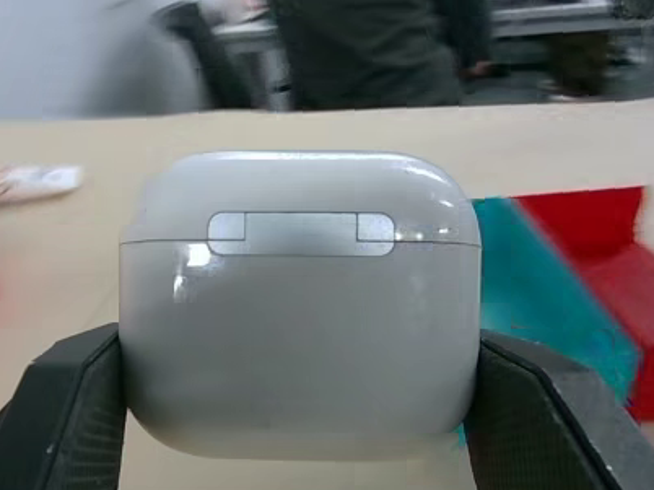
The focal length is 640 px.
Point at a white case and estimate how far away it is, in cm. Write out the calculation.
Position in the image: (300, 287)
Opposite edges: (121, 305), (479, 305)
Span in the image = 479 − 121 = 358 px
Real span ≈ 5.1 cm
Depth = focal length × real span / span in the image = 640 × 5.1 / 358 = 9.1 cm
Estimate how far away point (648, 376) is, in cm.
23.2
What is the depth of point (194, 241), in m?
0.088
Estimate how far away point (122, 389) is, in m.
0.096
